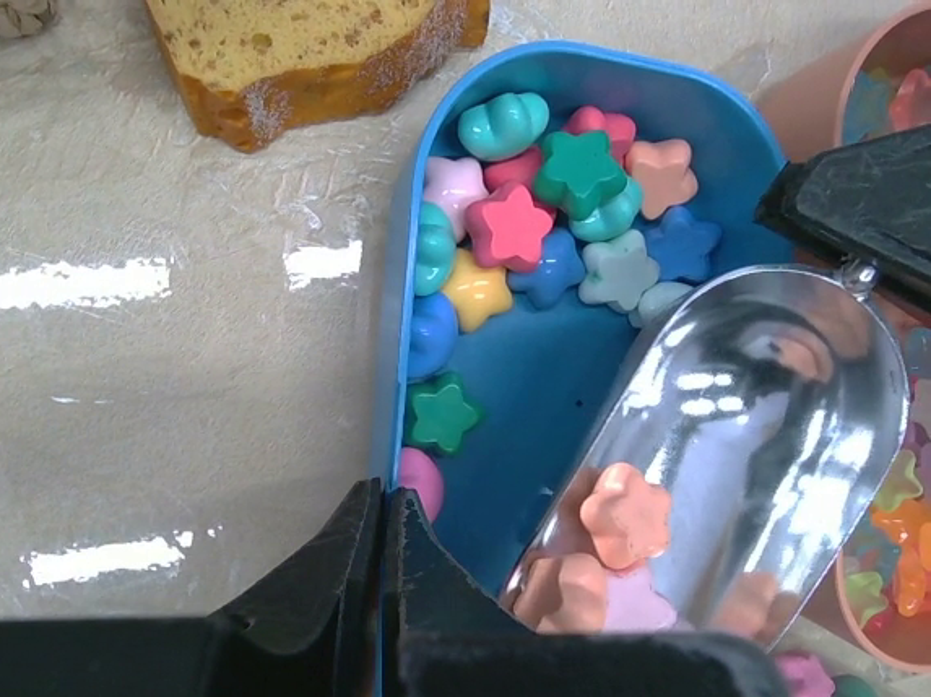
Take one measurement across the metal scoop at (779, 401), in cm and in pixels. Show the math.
Physical size ≈ 6.0 cm
Endpoints: (646, 329), (891, 461)
Size in pixels = √((891 − 646)² + (461 − 329)²) = 278 px
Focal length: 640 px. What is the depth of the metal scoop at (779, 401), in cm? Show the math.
Distance = focal length × physical size / size in pixels = 640 × 6.0 / 278 = 13.8 cm
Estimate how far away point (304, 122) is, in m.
0.175
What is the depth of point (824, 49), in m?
0.209
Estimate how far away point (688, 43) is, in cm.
19.9
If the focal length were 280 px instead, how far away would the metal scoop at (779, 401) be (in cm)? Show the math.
Distance = focal length × physical size / size in pixels = 280 × 6.0 / 278 = 6.0 cm
